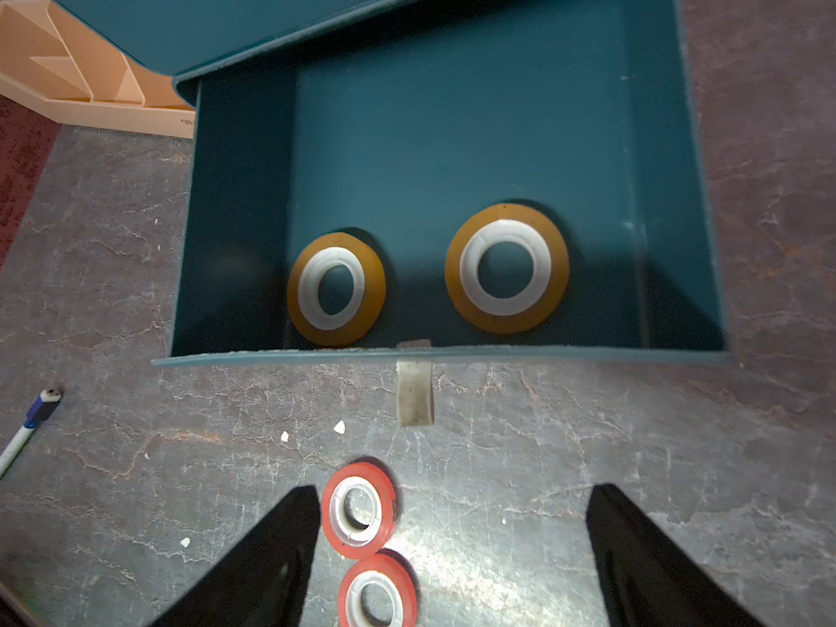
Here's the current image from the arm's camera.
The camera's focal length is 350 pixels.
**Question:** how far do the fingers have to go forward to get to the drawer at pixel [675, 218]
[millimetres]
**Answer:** 48 millimetres

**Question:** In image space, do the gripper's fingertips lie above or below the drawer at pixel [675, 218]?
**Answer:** Below

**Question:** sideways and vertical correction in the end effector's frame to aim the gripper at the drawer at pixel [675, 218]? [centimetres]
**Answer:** Right: 7.1 centimetres / up: 6.2 centimetres

